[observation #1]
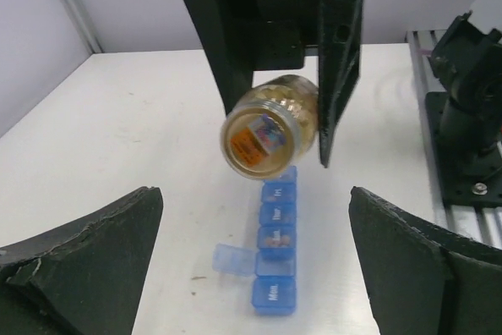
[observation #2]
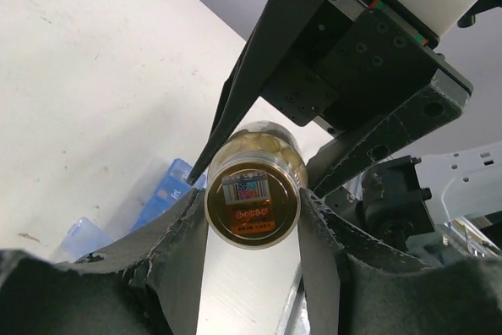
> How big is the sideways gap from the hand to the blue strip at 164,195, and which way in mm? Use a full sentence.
Measured sideways from the fingers, the position of the blue strip at 164,195 is 87 mm to the left.
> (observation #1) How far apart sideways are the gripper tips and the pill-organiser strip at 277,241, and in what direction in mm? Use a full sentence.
The left/right gap between the gripper fingers and the pill-organiser strip at 277,241 measures 24 mm to the right.
